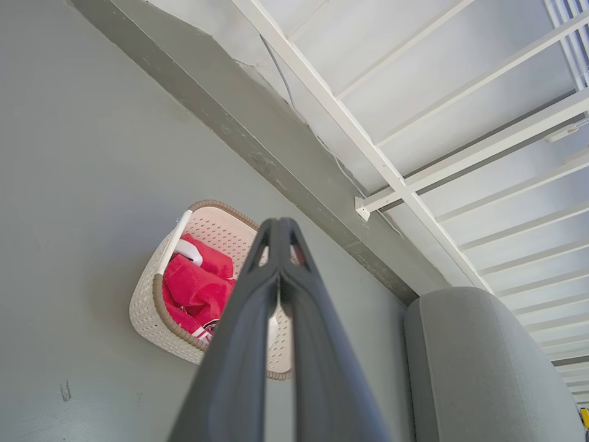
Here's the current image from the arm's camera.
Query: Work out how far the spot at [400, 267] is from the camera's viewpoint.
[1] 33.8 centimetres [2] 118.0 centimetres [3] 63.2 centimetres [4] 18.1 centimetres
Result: 2
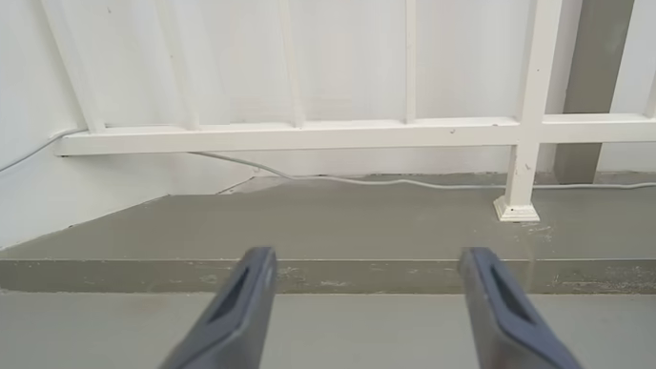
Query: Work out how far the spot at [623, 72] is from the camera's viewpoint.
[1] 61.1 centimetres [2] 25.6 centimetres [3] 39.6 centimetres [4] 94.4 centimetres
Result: 4
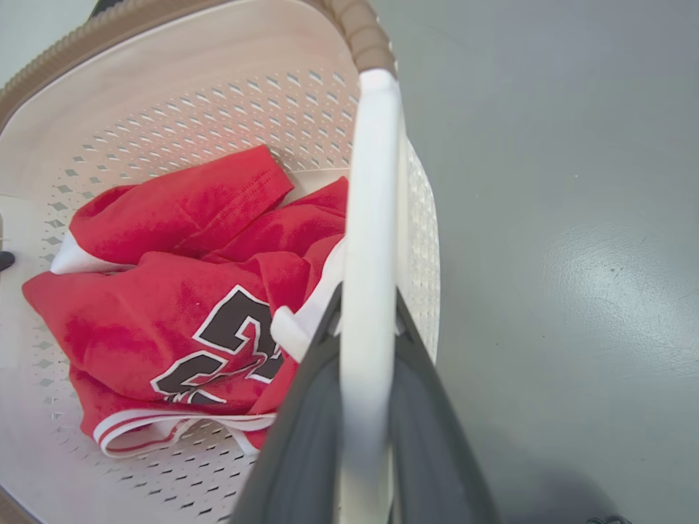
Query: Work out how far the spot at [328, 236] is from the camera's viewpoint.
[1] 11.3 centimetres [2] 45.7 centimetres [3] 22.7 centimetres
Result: 3
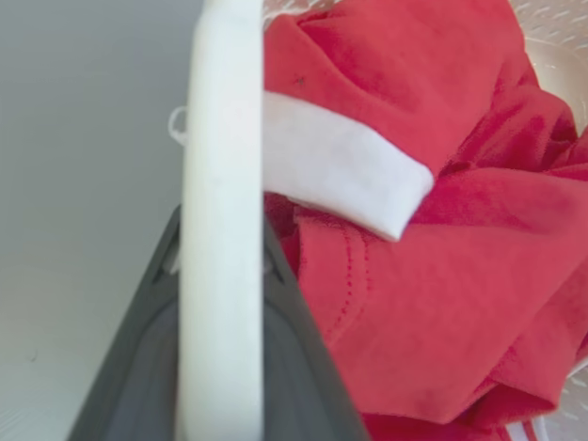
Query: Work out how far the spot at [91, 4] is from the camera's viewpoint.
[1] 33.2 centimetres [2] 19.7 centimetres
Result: 2
